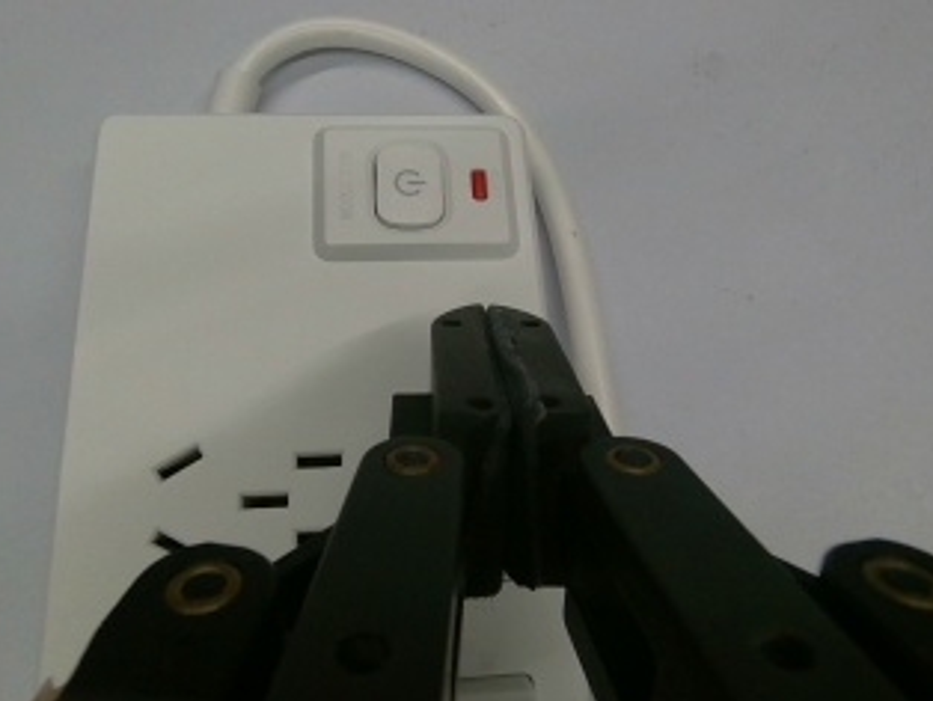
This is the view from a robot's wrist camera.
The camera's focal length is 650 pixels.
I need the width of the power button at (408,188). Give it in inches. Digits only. 0.5
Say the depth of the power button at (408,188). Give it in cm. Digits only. 12.3
